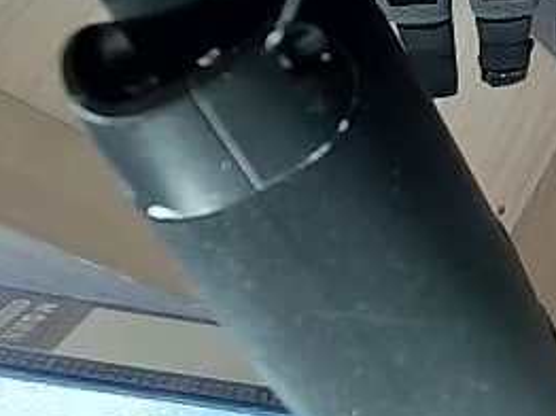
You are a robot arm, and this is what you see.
> At what distance from the camera does the spot at pixel (117, 166) appear in meters? Digits only.
0.072
> Can you estimate how far the spot at pixel (542, 215) is from the spot at pixel (262, 206) in meters? Digits only.
0.624
> How far do you reckon the spot at pixel (520, 192) is from the spot at pixel (117, 166) in meters? Digits only.
0.657
> What depth would a depth sensor at the camera report for the spot at pixel (266, 206) in meters? Digits only.
0.070
